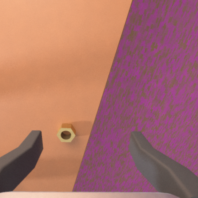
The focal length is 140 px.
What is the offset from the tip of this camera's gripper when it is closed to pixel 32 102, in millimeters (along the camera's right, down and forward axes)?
(-114, -34, 121)

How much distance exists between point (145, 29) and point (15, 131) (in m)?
0.933

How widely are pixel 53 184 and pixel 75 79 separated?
26.9 cm

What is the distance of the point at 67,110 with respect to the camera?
274 millimetres

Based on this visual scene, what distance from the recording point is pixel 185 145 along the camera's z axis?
1282 mm

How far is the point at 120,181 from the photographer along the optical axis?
1377 mm

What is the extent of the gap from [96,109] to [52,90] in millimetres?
91

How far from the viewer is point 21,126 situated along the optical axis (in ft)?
0.910

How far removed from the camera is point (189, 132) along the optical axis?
1235 millimetres

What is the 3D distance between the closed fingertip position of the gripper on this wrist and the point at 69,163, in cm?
21.5

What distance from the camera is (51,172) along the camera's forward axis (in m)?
0.326

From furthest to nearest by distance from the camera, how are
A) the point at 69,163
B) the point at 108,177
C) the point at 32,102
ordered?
the point at 108,177, the point at 69,163, the point at 32,102

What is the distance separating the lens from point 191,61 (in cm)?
102.2

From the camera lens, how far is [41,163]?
0.315m

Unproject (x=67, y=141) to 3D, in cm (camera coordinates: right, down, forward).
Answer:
(-6.4, 8.4, 27.9)

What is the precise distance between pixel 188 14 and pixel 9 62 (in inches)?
42.23

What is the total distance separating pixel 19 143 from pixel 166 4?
3.445 feet

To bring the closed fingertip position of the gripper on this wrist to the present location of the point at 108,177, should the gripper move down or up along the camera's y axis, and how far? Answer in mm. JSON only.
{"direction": "down", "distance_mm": 689}

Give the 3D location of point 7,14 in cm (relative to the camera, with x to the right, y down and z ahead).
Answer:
(-14.0, -12.9, 20.8)

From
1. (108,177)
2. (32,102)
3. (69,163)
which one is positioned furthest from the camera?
(108,177)

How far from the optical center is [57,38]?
22.7 cm

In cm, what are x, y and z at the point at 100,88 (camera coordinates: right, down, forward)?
(0.3, -1.9, 26.4)

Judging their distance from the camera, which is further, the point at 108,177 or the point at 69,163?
the point at 108,177

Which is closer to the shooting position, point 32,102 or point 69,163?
point 32,102

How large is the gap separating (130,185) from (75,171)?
4.299 ft
